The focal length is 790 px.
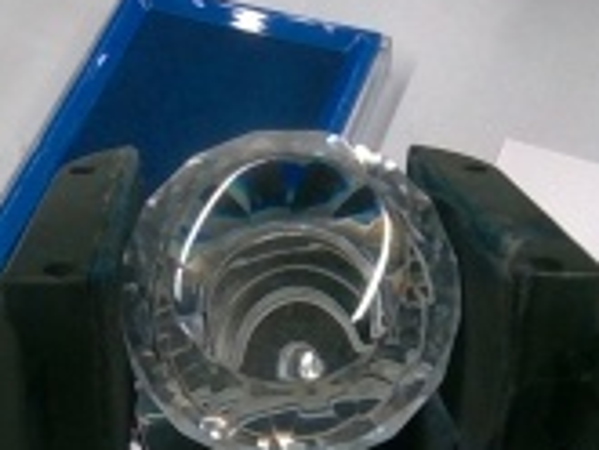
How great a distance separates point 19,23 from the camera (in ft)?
0.893

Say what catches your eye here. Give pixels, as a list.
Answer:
- glass stamp (295, 321)

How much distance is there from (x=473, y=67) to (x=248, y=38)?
0.068m

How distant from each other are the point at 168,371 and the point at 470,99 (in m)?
0.173

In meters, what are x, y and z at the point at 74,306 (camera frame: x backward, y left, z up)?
(-0.078, 0.023, -0.008)

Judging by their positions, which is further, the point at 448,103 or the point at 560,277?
the point at 448,103

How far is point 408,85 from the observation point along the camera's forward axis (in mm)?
244

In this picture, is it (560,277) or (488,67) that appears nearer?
(560,277)

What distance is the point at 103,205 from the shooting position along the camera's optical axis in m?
0.094

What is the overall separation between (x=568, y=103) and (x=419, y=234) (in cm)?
15.8

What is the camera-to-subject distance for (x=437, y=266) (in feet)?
0.308

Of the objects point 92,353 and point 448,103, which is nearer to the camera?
point 92,353

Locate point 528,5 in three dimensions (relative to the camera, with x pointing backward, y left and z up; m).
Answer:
(-0.253, -0.070, 0.067)

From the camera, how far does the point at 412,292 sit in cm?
9.3

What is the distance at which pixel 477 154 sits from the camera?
230 mm

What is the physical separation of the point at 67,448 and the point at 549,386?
52 millimetres

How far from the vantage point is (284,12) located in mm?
239

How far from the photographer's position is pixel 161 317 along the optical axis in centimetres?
9.1
